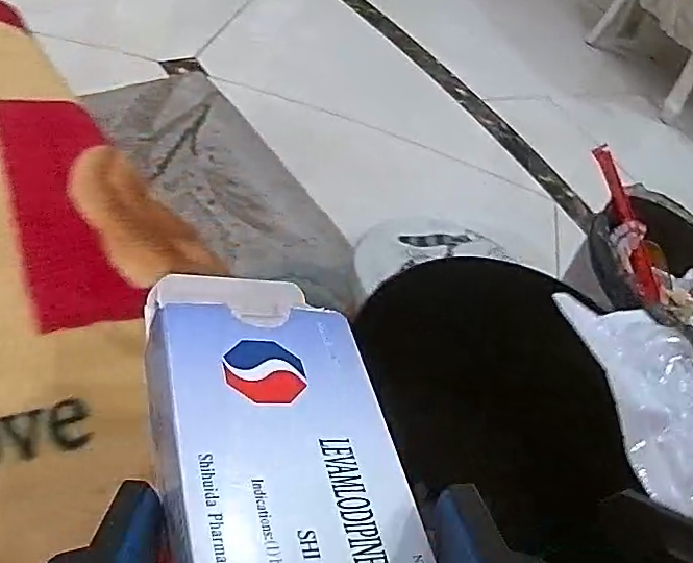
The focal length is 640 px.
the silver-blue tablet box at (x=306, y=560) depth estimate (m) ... 0.097
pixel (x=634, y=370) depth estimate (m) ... 0.172
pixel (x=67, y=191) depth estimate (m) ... 0.254
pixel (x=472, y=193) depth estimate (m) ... 1.213
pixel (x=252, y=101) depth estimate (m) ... 1.223
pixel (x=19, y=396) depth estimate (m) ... 0.187
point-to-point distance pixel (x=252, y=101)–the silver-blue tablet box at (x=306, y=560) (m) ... 1.208
